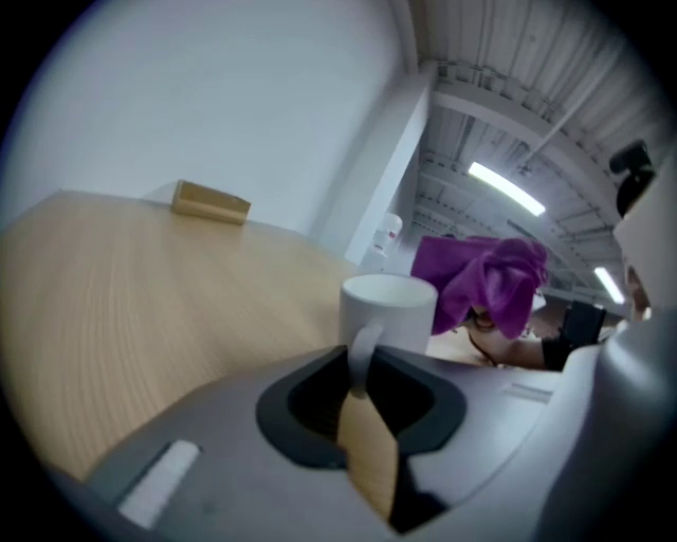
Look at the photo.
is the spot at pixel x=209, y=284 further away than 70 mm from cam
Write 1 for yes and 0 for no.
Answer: 1
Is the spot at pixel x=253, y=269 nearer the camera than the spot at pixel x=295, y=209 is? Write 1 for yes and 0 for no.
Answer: 1
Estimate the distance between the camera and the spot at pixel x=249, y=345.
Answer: approximately 119 mm
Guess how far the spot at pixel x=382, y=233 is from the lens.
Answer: approximately 1713 mm
